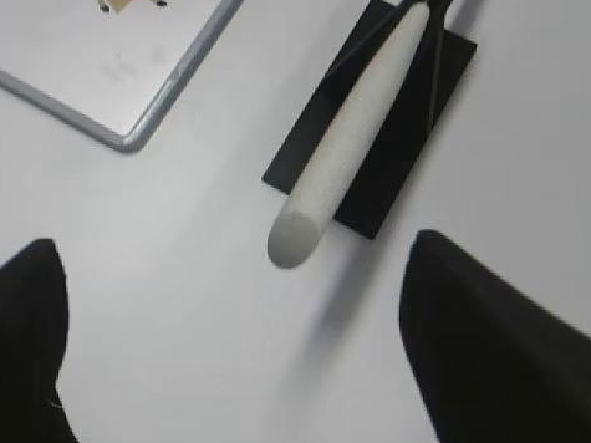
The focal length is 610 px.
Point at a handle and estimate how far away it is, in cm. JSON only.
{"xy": [309, 210], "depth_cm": 22.7}
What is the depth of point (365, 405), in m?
0.34
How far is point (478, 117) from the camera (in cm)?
40.2
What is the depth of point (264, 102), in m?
0.41
